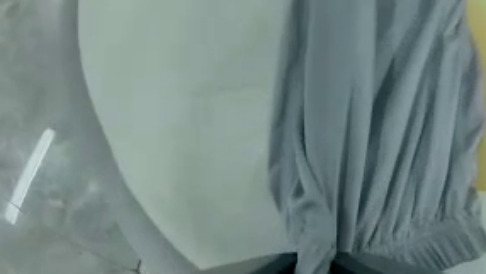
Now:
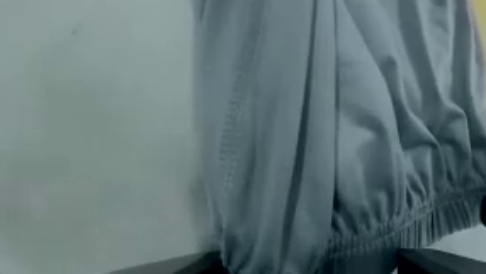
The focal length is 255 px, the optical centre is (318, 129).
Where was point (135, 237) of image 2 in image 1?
[241, 233]
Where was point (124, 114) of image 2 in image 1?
[248, 166]
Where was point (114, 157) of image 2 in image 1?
[239, 188]
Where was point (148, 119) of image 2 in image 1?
[260, 170]
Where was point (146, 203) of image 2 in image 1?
[252, 215]
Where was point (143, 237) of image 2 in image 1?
[246, 234]
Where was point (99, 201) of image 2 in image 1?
[227, 210]
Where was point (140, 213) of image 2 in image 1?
[247, 220]
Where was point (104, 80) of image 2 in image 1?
[239, 146]
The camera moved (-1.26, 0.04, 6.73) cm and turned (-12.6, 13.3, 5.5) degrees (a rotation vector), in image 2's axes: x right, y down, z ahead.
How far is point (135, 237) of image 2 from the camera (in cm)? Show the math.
Same point in image 1: (241, 233)
Lens distortion: too large to triangulate
Depth: about 6.9 cm
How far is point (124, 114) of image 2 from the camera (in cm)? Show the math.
Same point in image 1: (248, 166)
Lens distortion: too large to triangulate
Depth: about 7.1 cm
